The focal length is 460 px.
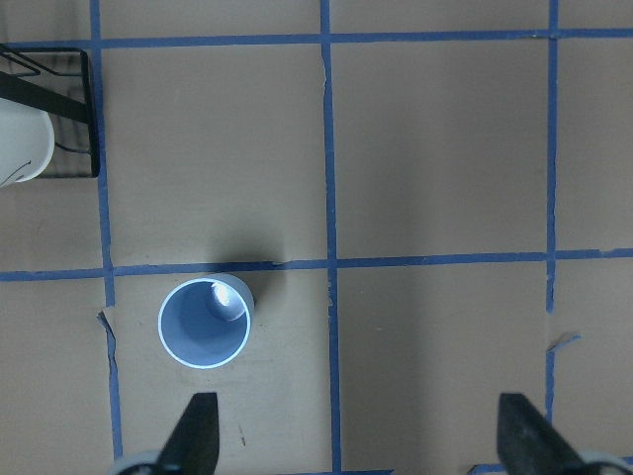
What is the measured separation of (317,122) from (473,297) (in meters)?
0.26

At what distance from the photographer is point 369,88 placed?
49.2 cm

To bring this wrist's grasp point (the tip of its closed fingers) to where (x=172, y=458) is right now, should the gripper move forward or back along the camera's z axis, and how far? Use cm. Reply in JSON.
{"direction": "back", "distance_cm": 5.0}

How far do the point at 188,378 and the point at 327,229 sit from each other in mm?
227

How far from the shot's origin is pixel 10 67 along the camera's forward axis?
0.47m

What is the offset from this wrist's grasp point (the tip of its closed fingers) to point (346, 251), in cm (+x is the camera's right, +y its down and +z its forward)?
(1.8, -4.4, 34.3)

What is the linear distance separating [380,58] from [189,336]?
34.8 centimetres

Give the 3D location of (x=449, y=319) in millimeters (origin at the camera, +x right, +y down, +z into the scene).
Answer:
(145, 89, 511)

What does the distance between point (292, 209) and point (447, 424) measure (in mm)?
299

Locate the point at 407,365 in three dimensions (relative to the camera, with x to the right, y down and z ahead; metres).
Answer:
(0.099, 0.141, 0.514)

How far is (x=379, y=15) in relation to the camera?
48.8 centimetres

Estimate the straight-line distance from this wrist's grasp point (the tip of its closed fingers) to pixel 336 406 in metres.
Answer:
0.38

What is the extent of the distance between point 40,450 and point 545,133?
0.66 metres

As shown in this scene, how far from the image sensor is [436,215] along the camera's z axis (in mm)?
503

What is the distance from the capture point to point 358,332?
510 mm

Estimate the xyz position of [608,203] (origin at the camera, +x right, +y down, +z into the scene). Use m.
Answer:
(0.320, -0.040, 0.505)

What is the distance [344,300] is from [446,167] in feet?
0.60

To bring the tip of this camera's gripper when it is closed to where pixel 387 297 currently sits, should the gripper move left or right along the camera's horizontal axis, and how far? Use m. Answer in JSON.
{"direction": "right", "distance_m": 0.063}

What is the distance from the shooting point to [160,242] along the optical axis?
0.50 meters

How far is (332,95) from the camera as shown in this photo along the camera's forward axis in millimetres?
492

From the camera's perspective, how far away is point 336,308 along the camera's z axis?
0.51m

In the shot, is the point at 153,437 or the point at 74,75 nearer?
the point at 74,75

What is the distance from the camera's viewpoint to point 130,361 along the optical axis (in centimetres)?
50.7
